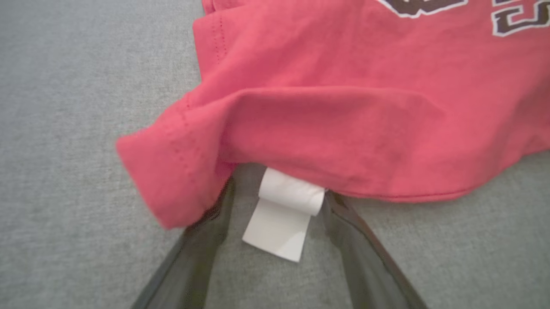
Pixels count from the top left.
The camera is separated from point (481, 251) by 9.7 centimeters.
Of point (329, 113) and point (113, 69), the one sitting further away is point (113, 69).
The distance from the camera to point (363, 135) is 8.9 centimeters.
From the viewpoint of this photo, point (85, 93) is 11.6 centimeters away.
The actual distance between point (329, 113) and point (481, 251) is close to 10.3 centimeters.
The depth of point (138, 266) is 8.0 centimeters.
